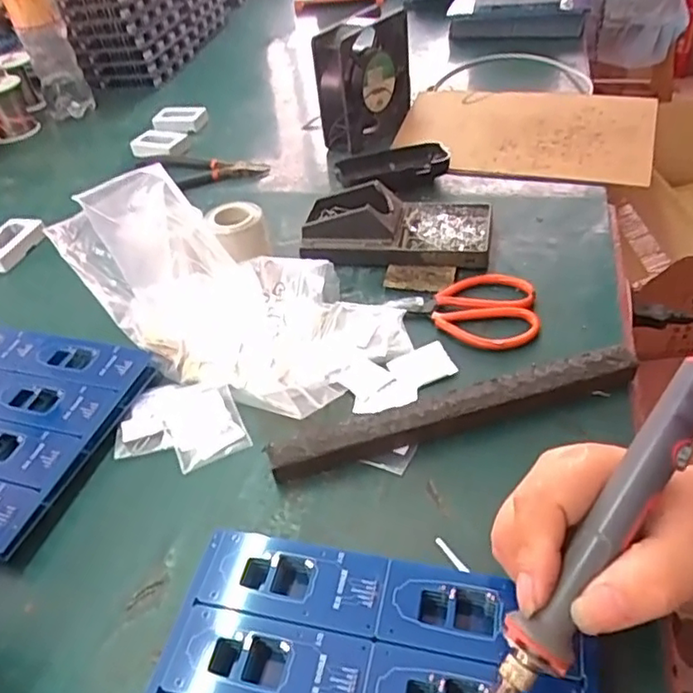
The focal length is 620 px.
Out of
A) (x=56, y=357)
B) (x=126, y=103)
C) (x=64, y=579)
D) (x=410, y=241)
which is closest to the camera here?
(x=64, y=579)

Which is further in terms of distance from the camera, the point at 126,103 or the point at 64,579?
the point at 126,103

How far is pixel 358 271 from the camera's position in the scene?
52.1 centimetres

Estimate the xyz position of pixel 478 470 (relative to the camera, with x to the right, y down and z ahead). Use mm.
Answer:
(79, 74, 369)

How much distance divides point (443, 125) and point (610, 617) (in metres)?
0.585

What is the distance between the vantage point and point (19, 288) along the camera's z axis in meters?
0.567

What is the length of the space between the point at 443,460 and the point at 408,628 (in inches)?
4.40

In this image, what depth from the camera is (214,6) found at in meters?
1.107

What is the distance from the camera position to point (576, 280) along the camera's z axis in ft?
1.561

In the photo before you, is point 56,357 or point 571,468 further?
point 56,357

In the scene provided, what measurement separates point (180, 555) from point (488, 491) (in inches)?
7.05

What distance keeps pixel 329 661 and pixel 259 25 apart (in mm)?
1253

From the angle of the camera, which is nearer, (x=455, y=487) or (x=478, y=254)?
(x=455, y=487)

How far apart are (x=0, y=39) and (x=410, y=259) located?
99.1cm

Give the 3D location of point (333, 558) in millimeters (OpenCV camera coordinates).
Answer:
(-7, 108, 316)

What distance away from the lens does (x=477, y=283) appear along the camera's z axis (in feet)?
1.597

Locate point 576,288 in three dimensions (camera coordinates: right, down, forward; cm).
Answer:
(17.5, -4.4, 47.0)

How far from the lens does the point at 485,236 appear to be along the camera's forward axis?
0.525 metres

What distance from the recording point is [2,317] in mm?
542

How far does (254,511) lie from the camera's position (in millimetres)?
362

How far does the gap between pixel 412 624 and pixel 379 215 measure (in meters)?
0.333

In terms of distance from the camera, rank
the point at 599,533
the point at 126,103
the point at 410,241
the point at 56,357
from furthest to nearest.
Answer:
1. the point at 126,103
2. the point at 410,241
3. the point at 56,357
4. the point at 599,533

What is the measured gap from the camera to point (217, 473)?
15.17 inches
